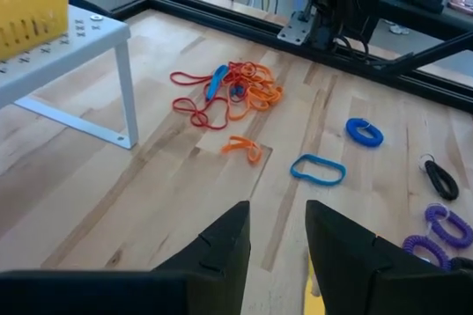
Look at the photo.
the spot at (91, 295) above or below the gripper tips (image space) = below
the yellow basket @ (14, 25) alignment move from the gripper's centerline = 5.8 in to the left and 2.9 in up
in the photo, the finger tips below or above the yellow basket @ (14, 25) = below
